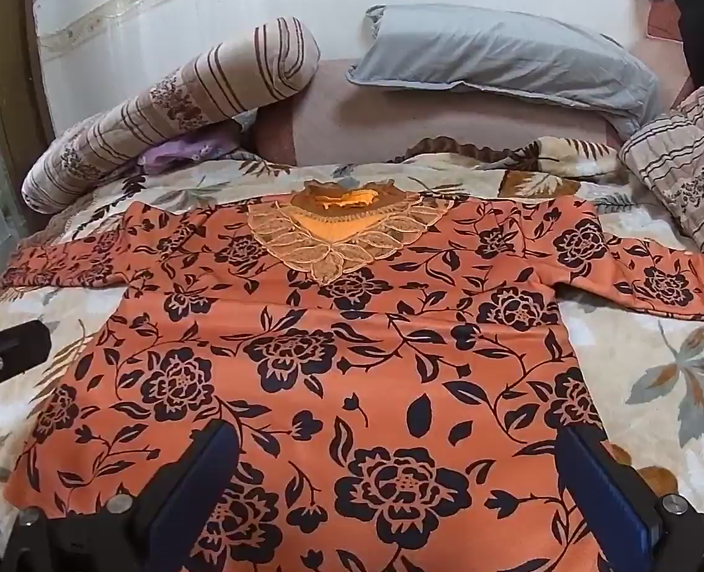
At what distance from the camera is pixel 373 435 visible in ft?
0.79

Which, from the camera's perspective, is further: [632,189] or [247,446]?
[632,189]

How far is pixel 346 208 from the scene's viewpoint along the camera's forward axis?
0.51m

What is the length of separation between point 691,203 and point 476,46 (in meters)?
0.43

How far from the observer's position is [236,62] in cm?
52.5

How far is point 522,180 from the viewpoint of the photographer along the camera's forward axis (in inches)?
22.35

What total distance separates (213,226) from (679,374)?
0.59 meters

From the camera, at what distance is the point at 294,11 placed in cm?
79.4

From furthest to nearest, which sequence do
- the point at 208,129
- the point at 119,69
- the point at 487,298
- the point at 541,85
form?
the point at 119,69 → the point at 208,129 → the point at 541,85 → the point at 487,298

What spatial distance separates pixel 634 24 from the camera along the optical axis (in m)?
0.64

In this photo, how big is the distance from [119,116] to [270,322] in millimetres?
559

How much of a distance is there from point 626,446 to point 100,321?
0.54m

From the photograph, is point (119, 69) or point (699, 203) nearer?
point (699, 203)

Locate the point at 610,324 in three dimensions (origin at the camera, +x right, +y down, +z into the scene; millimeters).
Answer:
(248, 34, 306)

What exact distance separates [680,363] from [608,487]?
0.31 meters

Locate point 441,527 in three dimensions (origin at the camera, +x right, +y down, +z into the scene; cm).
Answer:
(4.8, 13.7, 18.2)

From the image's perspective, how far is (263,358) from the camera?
0.29 m

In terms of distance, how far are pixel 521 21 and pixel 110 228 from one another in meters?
0.86

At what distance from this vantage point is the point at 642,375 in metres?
0.25

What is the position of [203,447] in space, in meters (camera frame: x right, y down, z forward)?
(-0.039, 0.040, 0.086)

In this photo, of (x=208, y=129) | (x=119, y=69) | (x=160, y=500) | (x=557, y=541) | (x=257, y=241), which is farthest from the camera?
(x=119, y=69)

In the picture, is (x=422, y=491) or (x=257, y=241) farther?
(x=257, y=241)

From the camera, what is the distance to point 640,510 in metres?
0.05
